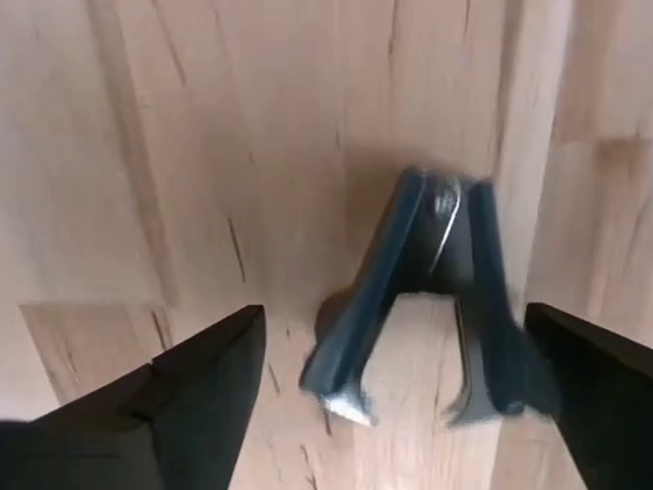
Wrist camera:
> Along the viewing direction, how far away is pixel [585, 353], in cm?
8.0 cm
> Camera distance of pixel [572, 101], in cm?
8.9 cm
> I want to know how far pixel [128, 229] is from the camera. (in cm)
10.9 cm
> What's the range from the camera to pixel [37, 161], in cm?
10.3 cm
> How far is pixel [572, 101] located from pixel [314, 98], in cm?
5.4 cm
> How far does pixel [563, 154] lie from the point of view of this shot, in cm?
9.4 cm
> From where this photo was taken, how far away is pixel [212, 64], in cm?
9.1 cm
